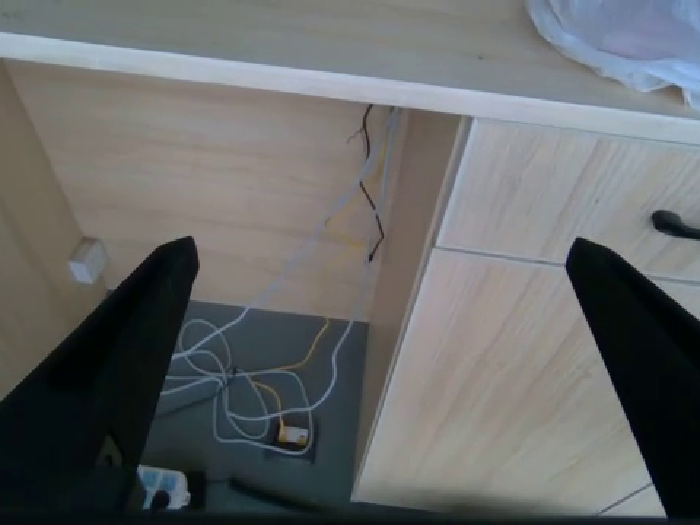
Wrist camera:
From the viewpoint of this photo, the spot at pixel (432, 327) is 50.5 centimeters away.
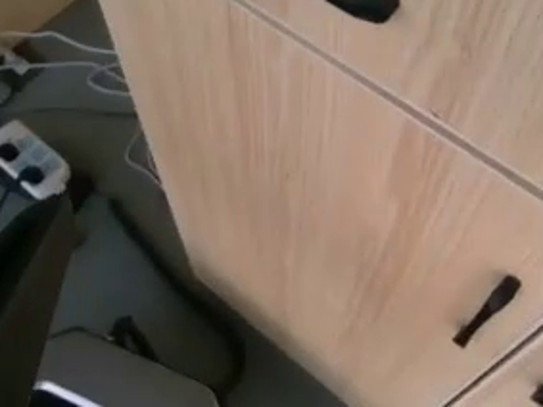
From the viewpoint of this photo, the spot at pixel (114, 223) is 122.5 centimeters away.
